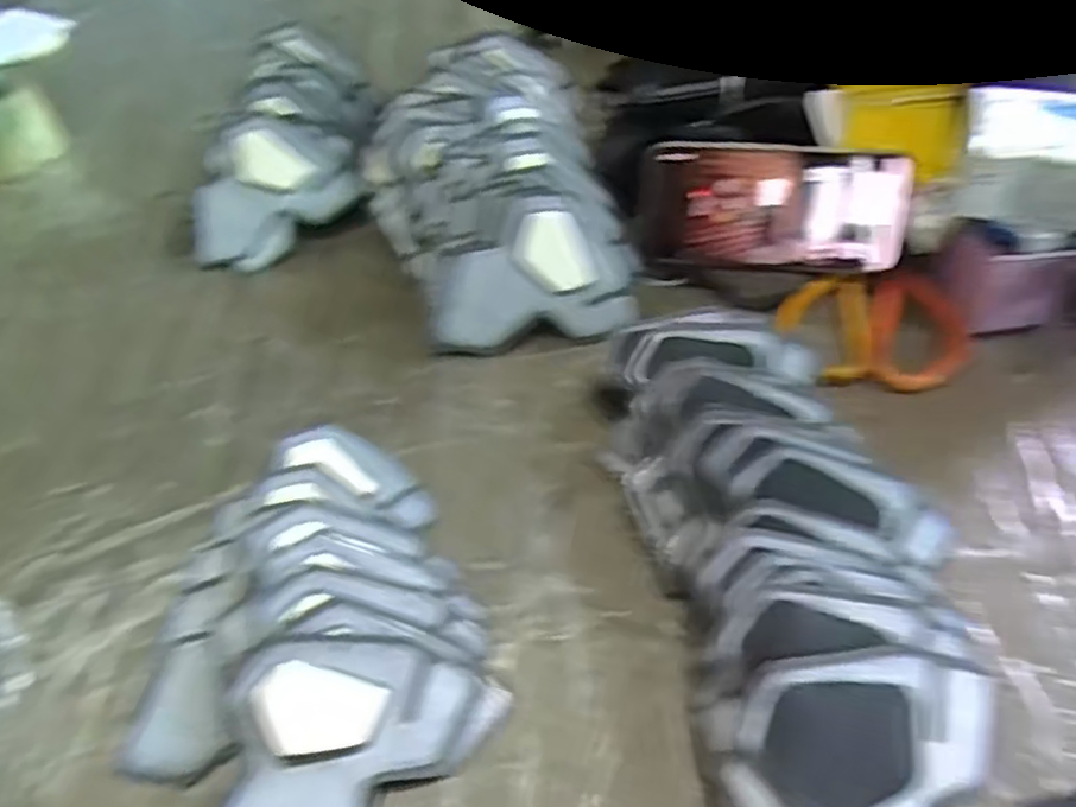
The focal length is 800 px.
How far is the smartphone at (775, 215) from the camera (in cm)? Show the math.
Opposite edges: (640, 199), (909, 215)
Actual span across the view ≈ 17.3 cm
Apparent span = √((909 − 640)² + (215 − 199)²) = 269 px
Depth = focal length × actual span ÷ apparent span = 800 × 17.3 ÷ 269 = 51.4 cm
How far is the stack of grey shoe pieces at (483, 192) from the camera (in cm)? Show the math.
Opposite edges: (464, 38), (578, 339)
Actual span across the view ≈ 23.9 cm
Apparent span = √((578 − 464)² + (339 − 38)²) = 322 px
Depth = focal length × actual span ÷ apparent span = 800 × 23.9 ÷ 322 = 59.4 cm
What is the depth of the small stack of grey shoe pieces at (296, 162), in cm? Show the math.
Opposite edges: (311, 29), (203, 267)
Actual span across the view ≈ 20.7 cm
Apparent span = √((311 − 203)² + (267 − 29)²) = 261 px
Depth = focal length × actual span ÷ apparent span = 800 × 20.7 ÷ 261 = 63.4 cm
